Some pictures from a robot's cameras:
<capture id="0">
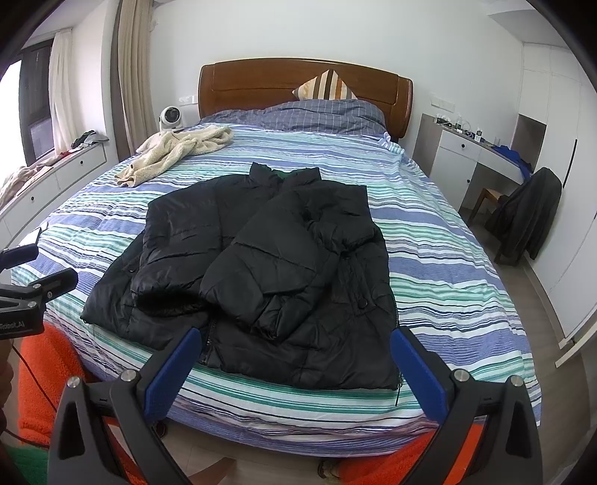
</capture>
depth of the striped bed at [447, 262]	46.2 centimetres.
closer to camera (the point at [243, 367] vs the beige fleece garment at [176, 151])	The point at [243, 367].
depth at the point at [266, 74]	147.4 centimetres.
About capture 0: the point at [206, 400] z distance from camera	23.6 centimetres.
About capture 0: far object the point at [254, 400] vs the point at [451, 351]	The point at [451, 351].
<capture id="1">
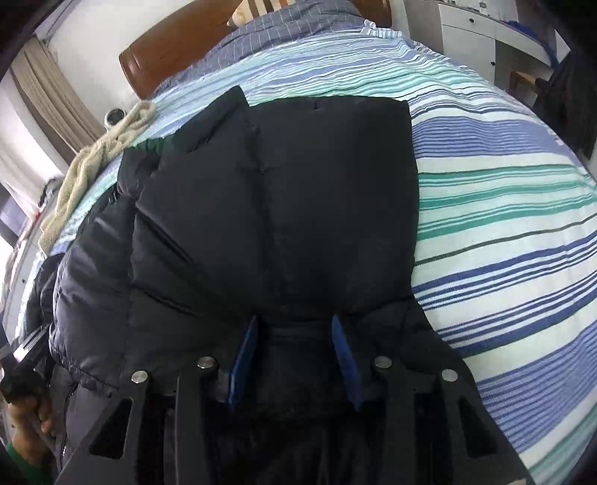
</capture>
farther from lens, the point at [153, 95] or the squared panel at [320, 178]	The point at [153, 95].
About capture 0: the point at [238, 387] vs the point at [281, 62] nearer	The point at [238, 387].
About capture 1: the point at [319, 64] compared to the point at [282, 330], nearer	The point at [282, 330].
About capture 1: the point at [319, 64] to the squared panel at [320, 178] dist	45.4 centimetres.
